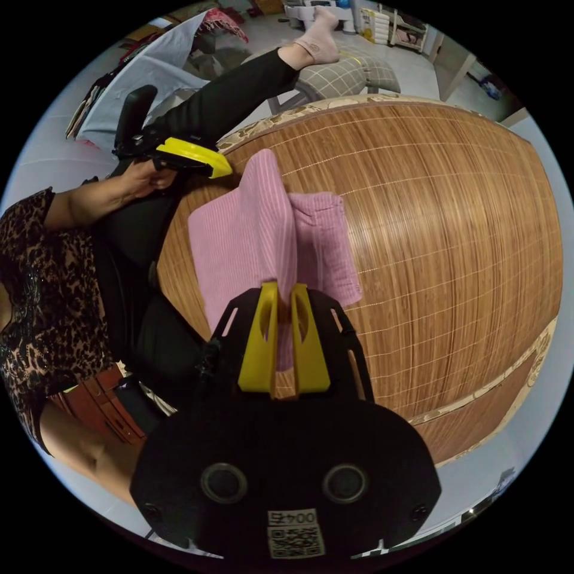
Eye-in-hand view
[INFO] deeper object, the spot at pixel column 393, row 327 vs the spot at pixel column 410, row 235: spot at pixel column 393, row 327
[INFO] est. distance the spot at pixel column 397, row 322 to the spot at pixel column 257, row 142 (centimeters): 55.2
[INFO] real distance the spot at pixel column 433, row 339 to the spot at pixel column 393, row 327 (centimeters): 12.9
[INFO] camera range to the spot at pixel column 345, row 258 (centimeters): 31.8
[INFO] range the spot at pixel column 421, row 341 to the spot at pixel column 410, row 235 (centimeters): 25.8
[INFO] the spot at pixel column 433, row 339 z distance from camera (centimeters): 32.1
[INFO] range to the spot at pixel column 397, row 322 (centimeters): 33.9
